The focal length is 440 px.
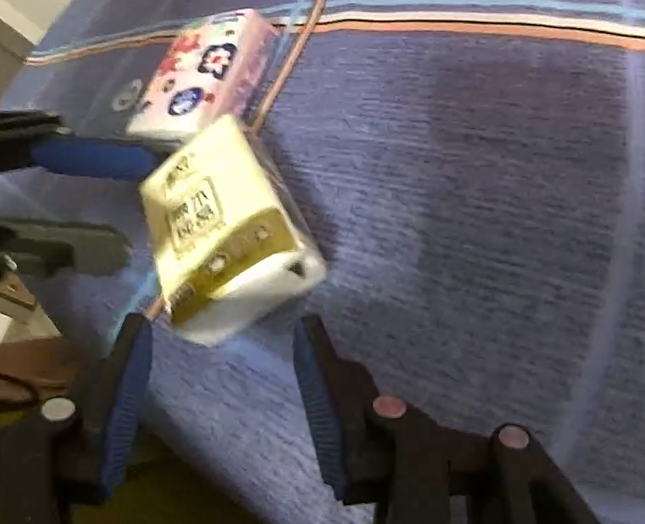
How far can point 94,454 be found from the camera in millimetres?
65

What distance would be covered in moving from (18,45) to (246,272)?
154.6 centimetres

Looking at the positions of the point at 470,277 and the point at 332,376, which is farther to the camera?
the point at 470,277

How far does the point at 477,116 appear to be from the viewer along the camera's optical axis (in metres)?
0.137

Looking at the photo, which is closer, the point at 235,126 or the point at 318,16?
the point at 235,126

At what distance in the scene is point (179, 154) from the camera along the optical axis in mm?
162

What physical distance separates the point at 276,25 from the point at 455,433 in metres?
0.211

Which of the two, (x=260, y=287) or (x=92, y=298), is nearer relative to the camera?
(x=260, y=287)

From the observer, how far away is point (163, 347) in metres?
0.161

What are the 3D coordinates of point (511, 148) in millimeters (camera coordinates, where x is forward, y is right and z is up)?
(128, 62, 34)

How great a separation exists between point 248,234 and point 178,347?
0.193 feet

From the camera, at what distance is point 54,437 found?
0.062m

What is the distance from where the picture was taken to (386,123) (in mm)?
153

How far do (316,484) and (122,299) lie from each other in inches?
4.79

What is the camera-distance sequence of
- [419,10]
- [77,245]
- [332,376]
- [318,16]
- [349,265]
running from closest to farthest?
[332,376]
[77,245]
[349,265]
[419,10]
[318,16]

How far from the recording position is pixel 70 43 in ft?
1.203

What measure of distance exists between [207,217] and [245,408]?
66mm

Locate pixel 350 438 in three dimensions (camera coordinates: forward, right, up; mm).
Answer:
(78, 6, -33)

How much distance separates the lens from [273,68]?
0.636 ft

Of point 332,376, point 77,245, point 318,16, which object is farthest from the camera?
point 318,16

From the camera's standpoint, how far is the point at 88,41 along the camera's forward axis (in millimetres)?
341

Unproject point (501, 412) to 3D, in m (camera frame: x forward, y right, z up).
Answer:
(0.104, 0.049, -0.040)

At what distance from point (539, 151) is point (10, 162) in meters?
0.209
